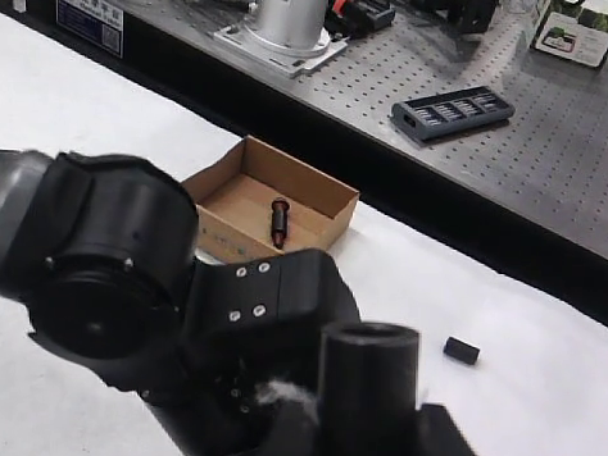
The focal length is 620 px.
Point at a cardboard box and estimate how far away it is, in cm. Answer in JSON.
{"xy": [235, 191], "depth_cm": 72.3}
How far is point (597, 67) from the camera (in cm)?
113.8
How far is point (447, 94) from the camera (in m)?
0.871
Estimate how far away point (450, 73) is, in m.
0.967
